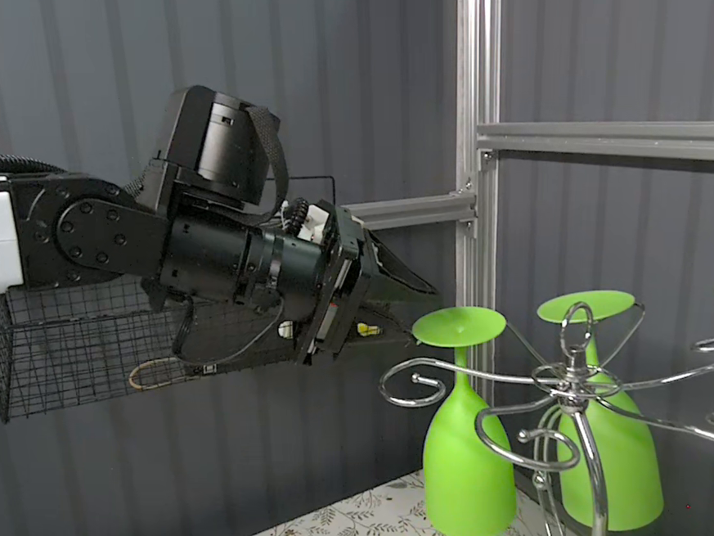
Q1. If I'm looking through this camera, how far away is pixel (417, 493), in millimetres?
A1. The depth is 774 millimetres.

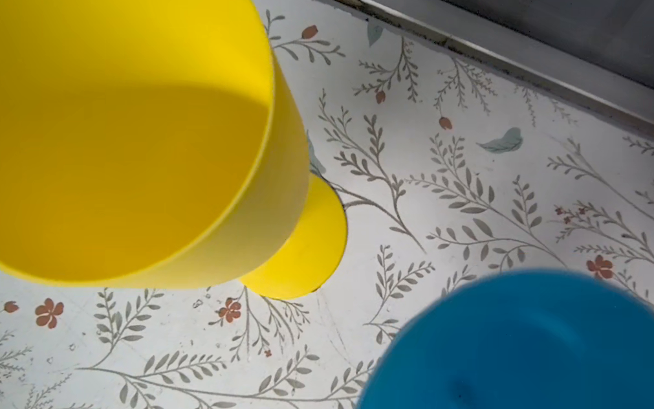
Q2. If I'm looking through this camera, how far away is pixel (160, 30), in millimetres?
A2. The depth is 146 millimetres.

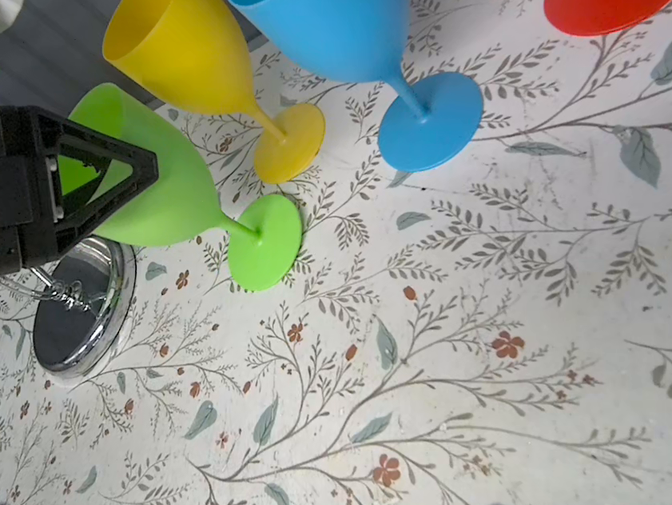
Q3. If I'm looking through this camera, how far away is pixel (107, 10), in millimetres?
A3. The depth is 560 millimetres.

